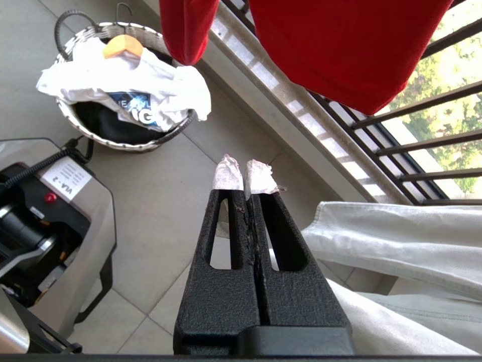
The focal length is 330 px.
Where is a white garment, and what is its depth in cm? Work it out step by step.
Pixel: (151, 91)
Edges: (63, 62), (210, 107)
Apparent span = sqrt((210 - 63)^2 + (107 - 62)^2) = 154 px
True span: about 40.5 cm
Distance = focal length * true span / apparent span = 330 * 40.5 / 154 = 86.8 cm
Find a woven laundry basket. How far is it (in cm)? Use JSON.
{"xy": [102, 30], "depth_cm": 88.8}
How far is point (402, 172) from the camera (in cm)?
103.0
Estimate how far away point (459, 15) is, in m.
0.62
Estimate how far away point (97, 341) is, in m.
1.17
